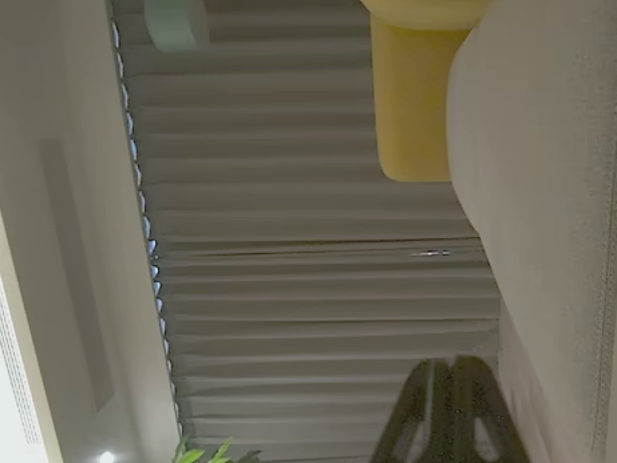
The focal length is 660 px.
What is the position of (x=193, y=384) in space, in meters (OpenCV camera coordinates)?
(-0.704, 0.955, 4.225)

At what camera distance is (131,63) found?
12.667 feet

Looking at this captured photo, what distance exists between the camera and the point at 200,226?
13.055 feet

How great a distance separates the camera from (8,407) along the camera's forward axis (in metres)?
3.077

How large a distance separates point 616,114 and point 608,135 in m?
0.019

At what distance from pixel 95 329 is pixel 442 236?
2.031 metres

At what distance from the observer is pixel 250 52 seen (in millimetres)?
3725

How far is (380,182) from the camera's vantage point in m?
3.733

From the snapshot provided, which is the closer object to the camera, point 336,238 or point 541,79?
point 541,79

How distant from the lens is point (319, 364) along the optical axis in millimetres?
4050

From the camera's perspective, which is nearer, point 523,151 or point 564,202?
point 564,202

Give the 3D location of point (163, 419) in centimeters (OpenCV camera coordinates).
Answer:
(-89.3, 117.9, 425.7)

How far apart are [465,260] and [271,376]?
1.399m

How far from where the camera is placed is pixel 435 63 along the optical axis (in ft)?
8.938

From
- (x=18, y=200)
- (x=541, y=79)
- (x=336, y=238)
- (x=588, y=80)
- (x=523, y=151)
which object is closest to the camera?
(x=588, y=80)

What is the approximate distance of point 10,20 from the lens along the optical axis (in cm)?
345.0

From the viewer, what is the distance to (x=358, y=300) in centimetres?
390.8

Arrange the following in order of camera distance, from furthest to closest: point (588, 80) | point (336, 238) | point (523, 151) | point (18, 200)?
point (336, 238)
point (18, 200)
point (523, 151)
point (588, 80)

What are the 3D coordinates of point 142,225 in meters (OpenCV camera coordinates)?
(-0.905, -0.018, 4.002)

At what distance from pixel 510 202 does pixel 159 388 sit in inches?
144.65

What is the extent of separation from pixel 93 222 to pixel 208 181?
692 mm

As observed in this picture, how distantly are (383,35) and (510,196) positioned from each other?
1994 mm
